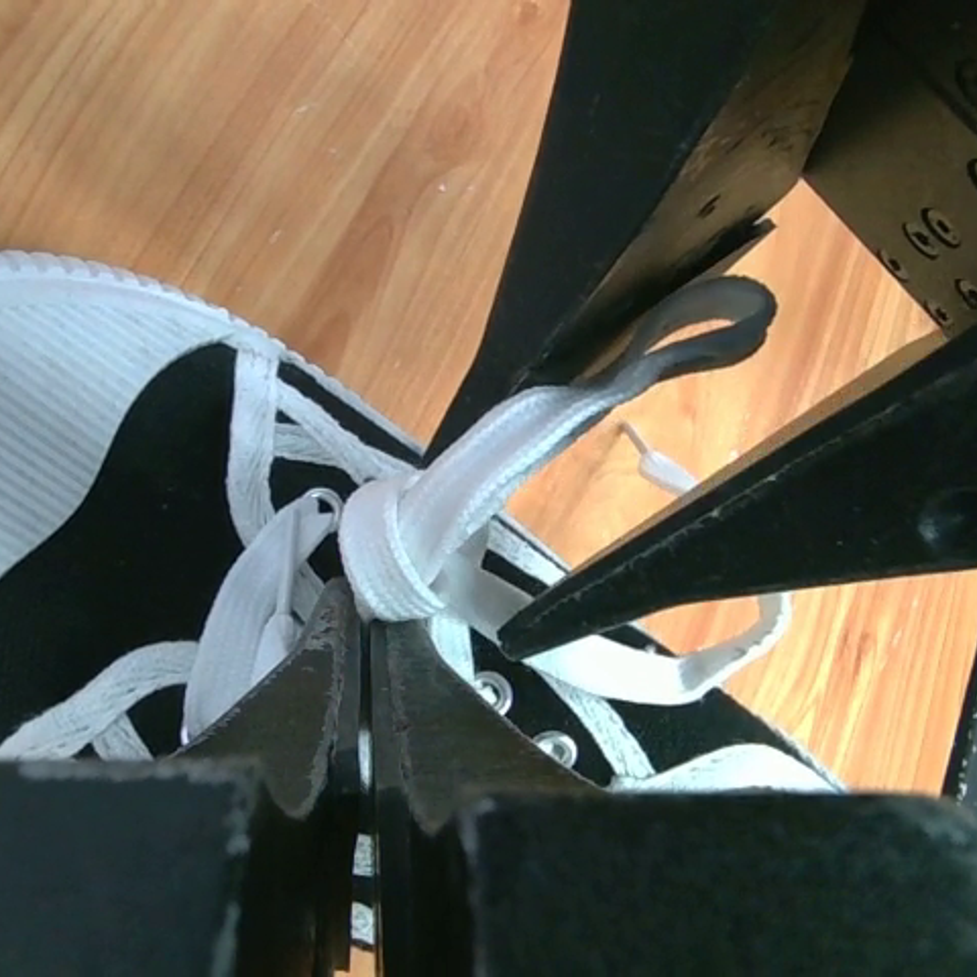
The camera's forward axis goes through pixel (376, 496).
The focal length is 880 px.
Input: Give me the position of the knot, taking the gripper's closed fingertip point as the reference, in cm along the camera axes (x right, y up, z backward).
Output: [0.4, 0.5, 3.4]
